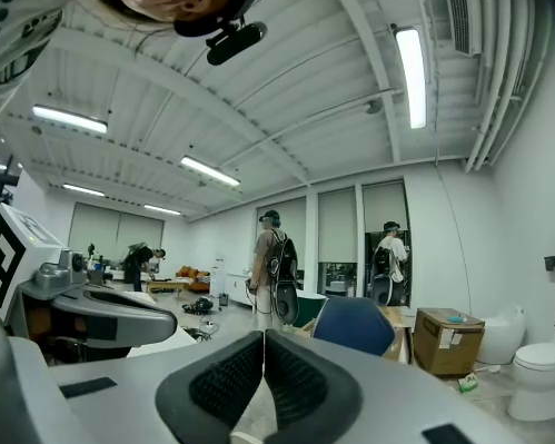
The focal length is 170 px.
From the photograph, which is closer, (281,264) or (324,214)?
(281,264)

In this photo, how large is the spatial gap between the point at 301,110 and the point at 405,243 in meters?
2.538

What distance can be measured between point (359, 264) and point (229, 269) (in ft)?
11.571

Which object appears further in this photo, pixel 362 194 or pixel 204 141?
pixel 362 194

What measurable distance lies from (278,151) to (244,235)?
2598 millimetres

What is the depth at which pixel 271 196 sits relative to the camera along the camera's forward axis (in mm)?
4415

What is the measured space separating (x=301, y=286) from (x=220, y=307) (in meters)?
1.915

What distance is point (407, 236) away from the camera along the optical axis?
2453 millimetres

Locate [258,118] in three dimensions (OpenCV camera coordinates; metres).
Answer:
(-0.248, -1.493, 2.290)

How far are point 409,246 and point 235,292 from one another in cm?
368.7

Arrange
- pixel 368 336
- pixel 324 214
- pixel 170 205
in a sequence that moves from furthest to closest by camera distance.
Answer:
pixel 170 205 > pixel 324 214 > pixel 368 336

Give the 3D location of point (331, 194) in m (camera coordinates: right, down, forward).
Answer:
(1.158, -0.605, 3.579)

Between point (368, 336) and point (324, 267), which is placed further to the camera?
point (324, 267)

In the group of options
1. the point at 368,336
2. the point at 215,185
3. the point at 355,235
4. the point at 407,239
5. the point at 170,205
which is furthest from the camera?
the point at 170,205

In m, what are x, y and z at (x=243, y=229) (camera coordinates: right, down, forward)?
(-0.978, 0.212, 4.744)

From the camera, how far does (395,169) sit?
279.1cm

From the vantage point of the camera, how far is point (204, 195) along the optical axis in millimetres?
4794

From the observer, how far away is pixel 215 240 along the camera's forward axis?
549.2 centimetres

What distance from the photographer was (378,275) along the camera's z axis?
2.200 metres

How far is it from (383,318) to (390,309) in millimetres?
576

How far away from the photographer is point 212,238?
5549mm

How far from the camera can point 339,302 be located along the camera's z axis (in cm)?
87.2

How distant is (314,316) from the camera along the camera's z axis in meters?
2.432
